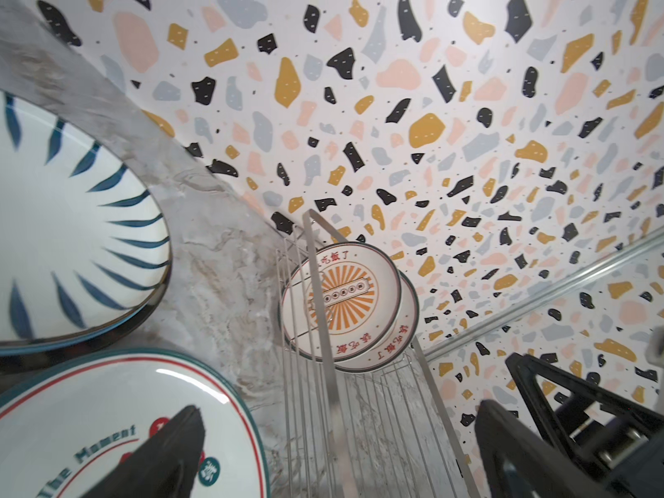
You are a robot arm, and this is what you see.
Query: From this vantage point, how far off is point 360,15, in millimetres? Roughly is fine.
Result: 416 mm
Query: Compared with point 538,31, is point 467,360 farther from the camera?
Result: yes
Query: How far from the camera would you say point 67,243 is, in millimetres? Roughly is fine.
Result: 223 mm
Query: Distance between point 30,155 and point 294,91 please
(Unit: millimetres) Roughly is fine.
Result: 335 mm
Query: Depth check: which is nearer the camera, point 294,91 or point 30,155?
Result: point 30,155
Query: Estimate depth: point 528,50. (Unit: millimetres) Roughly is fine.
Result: 459 mm
